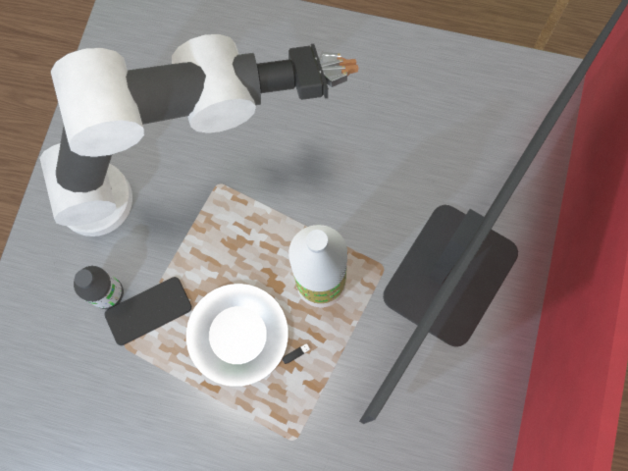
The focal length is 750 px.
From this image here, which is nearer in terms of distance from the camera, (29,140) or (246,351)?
(246,351)

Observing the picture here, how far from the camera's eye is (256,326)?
1.33m

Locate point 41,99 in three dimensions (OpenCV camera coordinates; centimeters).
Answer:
(-79.9, -39.9, 219.9)

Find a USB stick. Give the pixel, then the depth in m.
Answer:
(295, 354), 1.314 m

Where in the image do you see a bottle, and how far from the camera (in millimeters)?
(98,287), 1255 millimeters

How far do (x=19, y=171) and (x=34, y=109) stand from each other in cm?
19.3

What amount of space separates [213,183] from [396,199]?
1.125 ft

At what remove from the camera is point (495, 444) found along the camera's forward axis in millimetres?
1276

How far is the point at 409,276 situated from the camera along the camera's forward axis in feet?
4.41

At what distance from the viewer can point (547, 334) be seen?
4.113 feet

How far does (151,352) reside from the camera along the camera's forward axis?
133.0 cm

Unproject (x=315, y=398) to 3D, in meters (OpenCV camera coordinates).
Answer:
(0.002, 0.282, 1.302)

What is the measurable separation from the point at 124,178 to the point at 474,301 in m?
0.67

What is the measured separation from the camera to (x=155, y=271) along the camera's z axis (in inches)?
53.92

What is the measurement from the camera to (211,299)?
133.8 centimetres

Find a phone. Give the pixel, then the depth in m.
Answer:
(147, 311), 1.341 m

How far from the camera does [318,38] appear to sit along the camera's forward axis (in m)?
1.48

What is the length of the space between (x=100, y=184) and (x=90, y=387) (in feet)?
1.17

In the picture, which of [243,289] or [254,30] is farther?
[254,30]

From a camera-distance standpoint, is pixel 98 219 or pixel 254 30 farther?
pixel 254 30
